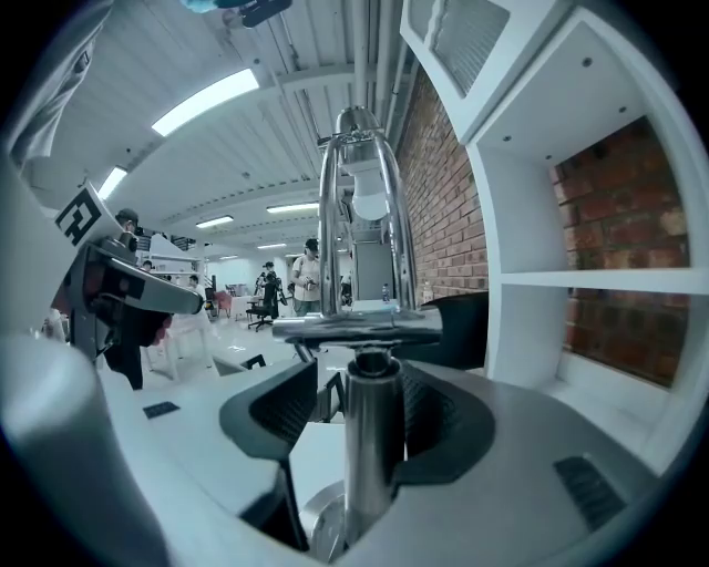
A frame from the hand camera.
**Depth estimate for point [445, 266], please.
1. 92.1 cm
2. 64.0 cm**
1

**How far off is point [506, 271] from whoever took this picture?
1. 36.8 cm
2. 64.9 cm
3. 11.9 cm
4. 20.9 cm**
4

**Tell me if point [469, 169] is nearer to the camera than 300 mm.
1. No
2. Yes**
1

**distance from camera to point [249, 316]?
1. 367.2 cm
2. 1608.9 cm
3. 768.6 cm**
1

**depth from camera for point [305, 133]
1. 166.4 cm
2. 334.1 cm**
1

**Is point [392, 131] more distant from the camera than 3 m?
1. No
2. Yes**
1

